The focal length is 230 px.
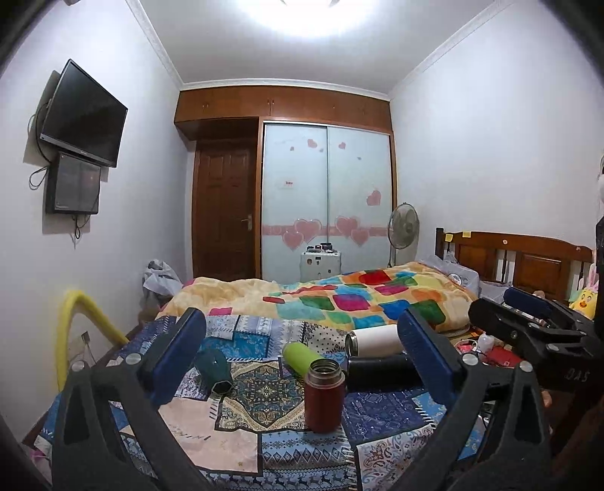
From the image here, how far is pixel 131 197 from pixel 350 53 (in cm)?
230.5

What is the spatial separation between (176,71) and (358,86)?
6.807 feet

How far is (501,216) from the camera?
1.064 m

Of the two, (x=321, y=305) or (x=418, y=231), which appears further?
(x=418, y=231)

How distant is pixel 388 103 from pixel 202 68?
2.217 metres

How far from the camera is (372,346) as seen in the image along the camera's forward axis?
0.477 meters

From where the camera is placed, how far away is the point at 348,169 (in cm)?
240.9

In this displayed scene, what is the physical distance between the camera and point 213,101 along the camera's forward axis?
210.7 centimetres

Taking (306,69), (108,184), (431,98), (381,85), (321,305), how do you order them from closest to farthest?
(321,305)
(108,184)
(431,98)
(306,69)
(381,85)

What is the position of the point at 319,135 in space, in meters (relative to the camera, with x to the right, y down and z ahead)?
(0.179, -1.172, 2.343)

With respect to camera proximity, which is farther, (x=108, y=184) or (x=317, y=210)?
(x=317, y=210)

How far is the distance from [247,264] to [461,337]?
8.323 ft

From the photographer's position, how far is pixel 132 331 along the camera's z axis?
1.337m

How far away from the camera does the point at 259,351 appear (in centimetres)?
66.4

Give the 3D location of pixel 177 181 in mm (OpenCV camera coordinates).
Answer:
(-1504, -741, 2444)

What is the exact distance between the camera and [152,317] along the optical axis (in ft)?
5.528

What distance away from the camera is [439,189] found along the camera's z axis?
1720 mm

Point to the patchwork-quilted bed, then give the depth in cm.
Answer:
[381,419], 29.0 cm
